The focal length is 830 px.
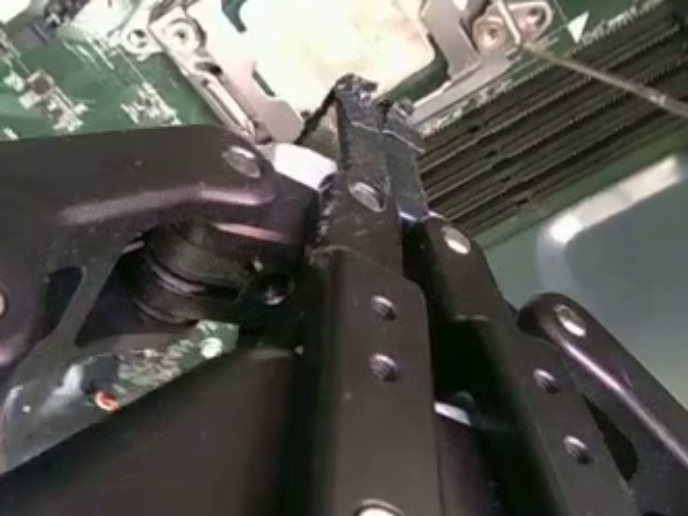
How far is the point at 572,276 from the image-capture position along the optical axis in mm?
246

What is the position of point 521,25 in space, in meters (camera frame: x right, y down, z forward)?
(0.048, -0.063, 0.223)

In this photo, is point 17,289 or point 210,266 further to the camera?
point 210,266

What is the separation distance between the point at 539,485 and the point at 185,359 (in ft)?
0.731

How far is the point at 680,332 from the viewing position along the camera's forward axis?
213 millimetres

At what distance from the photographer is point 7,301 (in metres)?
0.070

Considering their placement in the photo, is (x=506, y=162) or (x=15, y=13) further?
(x=506, y=162)

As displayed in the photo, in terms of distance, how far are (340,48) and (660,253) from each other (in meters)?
0.106

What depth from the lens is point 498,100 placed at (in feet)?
0.776

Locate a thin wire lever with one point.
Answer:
(631, 90)

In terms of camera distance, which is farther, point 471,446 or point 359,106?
point 359,106

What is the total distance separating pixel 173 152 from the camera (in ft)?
0.341

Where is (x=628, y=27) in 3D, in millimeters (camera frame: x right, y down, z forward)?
(78, -63, 225)

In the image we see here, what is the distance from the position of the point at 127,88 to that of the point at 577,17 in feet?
0.417

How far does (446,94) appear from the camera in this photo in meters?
0.234

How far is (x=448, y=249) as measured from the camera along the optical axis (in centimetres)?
12.3

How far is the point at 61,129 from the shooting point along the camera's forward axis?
0.236 m
